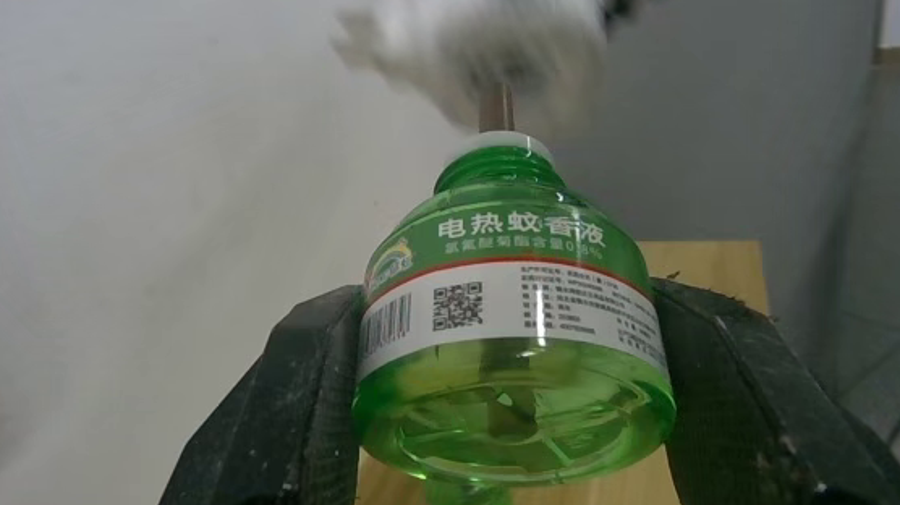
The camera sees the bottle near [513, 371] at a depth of 0.07 m.
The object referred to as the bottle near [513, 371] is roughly 0.05 m long.
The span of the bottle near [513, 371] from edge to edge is 0.04 m.
